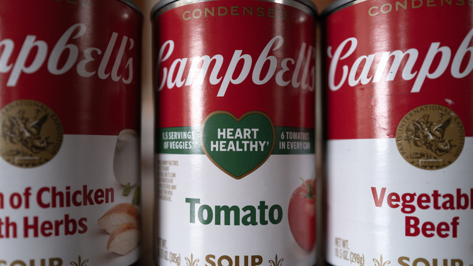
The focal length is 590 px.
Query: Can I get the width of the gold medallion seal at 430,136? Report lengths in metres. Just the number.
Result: 0.026
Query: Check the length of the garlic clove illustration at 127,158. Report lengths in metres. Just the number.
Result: 0.023
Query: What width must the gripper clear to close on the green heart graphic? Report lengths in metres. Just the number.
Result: 0.029
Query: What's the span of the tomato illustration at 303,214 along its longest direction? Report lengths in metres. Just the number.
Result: 0.028
